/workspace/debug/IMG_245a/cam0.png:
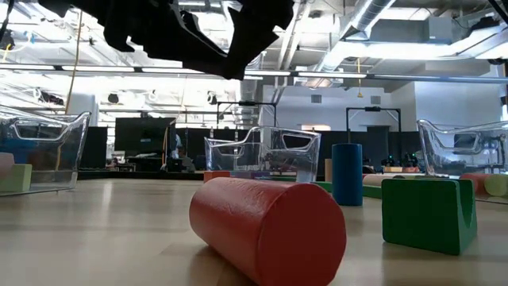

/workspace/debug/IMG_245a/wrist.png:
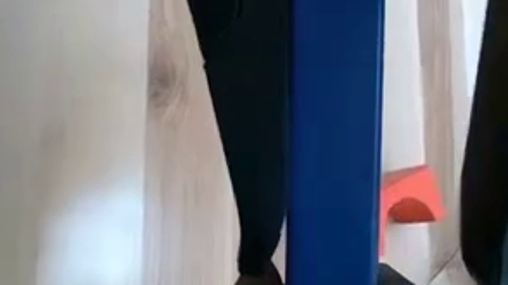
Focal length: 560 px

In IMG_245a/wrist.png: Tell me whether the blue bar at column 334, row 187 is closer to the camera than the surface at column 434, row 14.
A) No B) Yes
B) Yes
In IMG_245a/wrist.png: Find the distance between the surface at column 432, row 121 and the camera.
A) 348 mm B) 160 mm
A) 348 mm
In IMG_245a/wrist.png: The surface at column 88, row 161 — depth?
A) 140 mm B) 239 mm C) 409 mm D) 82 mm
B) 239 mm
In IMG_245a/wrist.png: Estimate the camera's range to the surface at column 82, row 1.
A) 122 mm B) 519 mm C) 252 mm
C) 252 mm
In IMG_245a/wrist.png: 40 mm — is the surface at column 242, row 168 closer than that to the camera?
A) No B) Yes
A) No
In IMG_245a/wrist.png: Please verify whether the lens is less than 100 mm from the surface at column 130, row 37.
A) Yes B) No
B) No
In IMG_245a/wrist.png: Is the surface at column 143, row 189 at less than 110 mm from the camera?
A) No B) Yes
A) No
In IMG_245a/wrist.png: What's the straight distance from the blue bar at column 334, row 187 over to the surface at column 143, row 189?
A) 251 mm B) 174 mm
B) 174 mm
